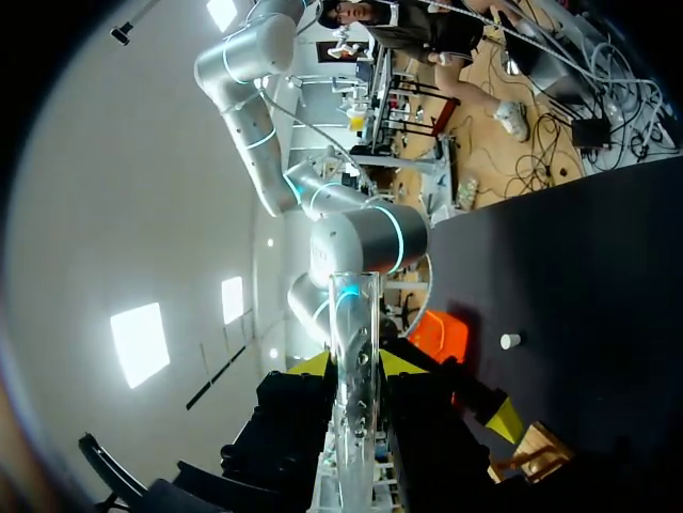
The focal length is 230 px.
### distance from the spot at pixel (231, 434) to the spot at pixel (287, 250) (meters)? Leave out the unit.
4.09

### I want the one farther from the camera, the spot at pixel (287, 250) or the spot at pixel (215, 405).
spot at pixel (287, 250)

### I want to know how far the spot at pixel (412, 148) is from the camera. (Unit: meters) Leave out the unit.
3.21

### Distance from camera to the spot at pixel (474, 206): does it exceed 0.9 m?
Yes.

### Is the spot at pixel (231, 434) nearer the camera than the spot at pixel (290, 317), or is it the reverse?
spot at pixel (231, 434)

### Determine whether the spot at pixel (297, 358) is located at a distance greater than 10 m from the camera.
No.

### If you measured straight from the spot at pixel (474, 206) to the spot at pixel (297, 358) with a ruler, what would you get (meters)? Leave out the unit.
5.28

